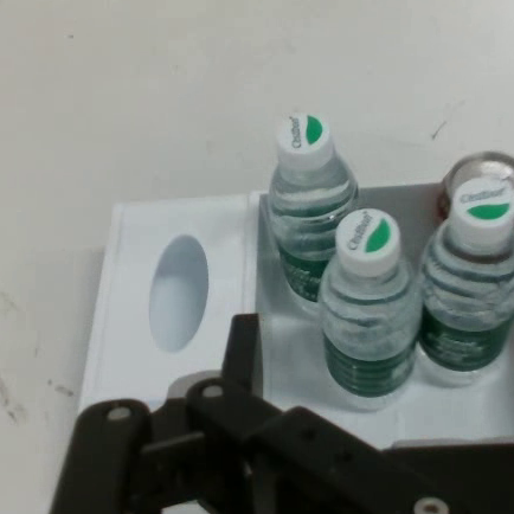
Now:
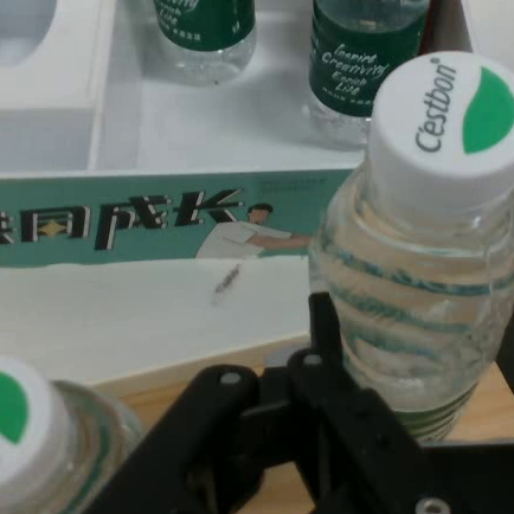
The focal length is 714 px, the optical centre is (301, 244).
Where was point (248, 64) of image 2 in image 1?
hidden
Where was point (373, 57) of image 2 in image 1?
[472, 343]
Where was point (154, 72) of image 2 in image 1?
[282, 309]
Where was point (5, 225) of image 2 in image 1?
hidden
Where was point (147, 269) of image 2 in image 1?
hidden
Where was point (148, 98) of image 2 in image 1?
[278, 335]
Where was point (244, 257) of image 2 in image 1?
hidden
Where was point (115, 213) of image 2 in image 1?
hidden
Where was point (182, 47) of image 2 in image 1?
[308, 300]
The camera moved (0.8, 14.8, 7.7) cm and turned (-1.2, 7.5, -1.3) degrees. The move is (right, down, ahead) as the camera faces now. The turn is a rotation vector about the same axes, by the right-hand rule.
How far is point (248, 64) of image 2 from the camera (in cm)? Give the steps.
In image 1: hidden, so can't triangulate
Depth ≈ 47.0 cm
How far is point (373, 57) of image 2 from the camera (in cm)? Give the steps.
In image 1: (472, 343)
Lens distortion: small
Without the rotation = (472, 343) rotated by (1.2, -7.5, 1.3) degrees = (373, 328)
Parallax in y = 328 - 57 = 271 px
Pixels from centre = 328 - 244 = 84 px
Depth = (focal length × move down - pixels from centre × move ahead) / parallax = (714 × 14.8 - 84 × 7.7) / 271 = (10567.2 - 646.8) / 271 = 9920.4 / 271 = 36.6 cm
